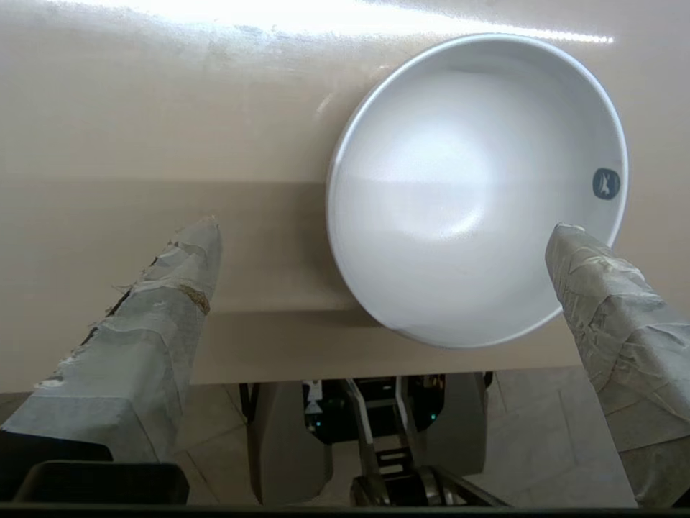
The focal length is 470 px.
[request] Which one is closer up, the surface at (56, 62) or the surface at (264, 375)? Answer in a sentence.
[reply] The surface at (56, 62) sits closer.
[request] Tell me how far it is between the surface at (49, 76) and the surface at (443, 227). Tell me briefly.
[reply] ~0.181m
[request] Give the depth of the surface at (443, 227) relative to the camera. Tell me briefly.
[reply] Around 0.225m.
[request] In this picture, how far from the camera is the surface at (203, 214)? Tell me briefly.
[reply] Somewhere near 0.217m.
